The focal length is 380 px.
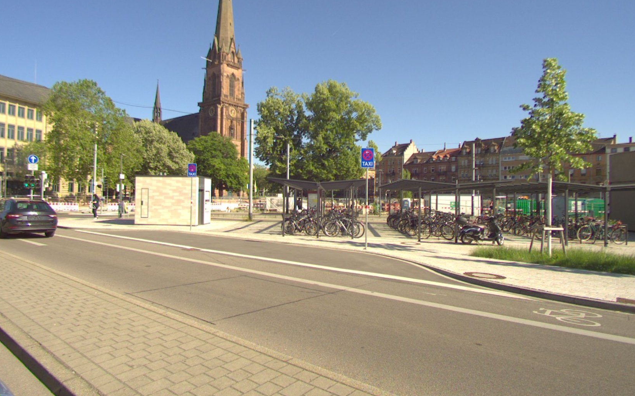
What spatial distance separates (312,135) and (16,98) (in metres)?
54.8

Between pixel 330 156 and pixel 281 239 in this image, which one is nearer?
pixel 281 239

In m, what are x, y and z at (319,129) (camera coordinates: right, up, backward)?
(0.19, 10.29, -59.07)

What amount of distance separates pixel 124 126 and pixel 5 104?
25462 millimetres

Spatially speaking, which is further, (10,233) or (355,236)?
(355,236)

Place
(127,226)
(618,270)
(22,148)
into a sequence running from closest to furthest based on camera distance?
(618,270)
(127,226)
(22,148)

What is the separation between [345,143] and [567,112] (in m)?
48.1

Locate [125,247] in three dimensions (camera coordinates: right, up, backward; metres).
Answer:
(-6.37, -1.60, -12.41)

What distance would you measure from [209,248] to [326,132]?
2026 inches

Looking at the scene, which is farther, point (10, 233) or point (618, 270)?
point (10, 233)

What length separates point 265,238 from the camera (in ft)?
52.2

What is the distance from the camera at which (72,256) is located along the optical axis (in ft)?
31.8

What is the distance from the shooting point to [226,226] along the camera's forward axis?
23653 millimetres

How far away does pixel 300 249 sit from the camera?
12.4m

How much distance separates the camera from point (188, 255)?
430 inches

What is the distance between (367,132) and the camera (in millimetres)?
61803

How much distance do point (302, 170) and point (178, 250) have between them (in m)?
50.7

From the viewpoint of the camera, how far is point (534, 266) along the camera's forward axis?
9.86 meters

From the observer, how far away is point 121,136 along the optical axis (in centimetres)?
6192

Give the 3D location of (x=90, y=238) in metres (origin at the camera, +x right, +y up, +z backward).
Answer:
(-9.39, -1.62, -15.37)

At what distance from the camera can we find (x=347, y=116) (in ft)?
202

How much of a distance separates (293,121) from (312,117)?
507 centimetres

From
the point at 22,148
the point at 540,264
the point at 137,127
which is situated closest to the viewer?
the point at 540,264
